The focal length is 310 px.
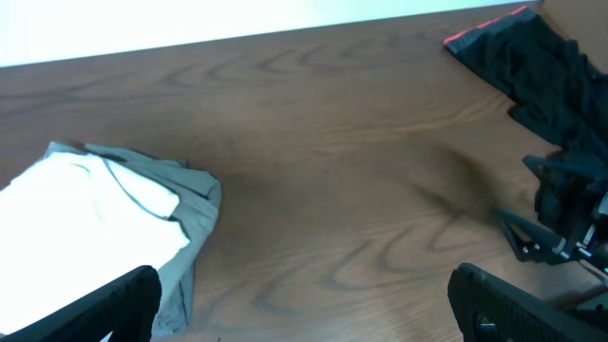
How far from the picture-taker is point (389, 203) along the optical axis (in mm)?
568

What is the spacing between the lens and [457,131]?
2.178 ft

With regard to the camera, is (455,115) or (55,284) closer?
(55,284)

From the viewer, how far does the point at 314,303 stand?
0.477 meters

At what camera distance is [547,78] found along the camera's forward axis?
74.2 cm

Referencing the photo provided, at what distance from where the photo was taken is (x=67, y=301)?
354 millimetres

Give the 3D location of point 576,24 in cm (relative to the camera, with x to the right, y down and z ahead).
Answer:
(76.3, -41.6, 86.4)

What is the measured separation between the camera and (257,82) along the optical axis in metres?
0.660

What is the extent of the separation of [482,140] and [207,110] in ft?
1.902

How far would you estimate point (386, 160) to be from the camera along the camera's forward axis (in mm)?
610

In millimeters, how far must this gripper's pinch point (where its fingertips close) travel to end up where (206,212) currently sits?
396

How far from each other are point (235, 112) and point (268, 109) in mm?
67

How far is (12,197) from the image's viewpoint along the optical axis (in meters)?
0.366

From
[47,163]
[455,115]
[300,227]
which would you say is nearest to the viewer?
[47,163]

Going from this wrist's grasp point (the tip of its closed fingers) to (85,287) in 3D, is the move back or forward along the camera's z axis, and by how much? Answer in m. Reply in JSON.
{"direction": "forward", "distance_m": 0.269}

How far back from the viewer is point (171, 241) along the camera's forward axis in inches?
16.17

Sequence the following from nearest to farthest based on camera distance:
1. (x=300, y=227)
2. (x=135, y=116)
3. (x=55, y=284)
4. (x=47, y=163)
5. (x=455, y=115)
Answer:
1. (x=55, y=284)
2. (x=47, y=163)
3. (x=300, y=227)
4. (x=135, y=116)
5. (x=455, y=115)

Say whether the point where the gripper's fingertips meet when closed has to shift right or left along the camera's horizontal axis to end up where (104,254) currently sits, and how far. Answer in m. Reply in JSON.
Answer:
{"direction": "left", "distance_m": 0.250}

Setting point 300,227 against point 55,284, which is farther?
point 300,227

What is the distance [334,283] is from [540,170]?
0.341 meters

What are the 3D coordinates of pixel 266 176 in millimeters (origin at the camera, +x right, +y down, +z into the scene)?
(-72, 8, 564)

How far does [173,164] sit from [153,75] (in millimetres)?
252

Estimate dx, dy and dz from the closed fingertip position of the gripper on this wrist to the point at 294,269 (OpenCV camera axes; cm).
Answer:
(-1.8, 12.4, 40.1)

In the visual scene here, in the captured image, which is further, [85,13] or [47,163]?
[85,13]

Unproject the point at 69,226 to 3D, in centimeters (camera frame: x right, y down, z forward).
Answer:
(-29.1, 6.8, 37.6)

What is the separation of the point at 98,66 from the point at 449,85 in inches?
30.43

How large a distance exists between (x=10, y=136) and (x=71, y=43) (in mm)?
209
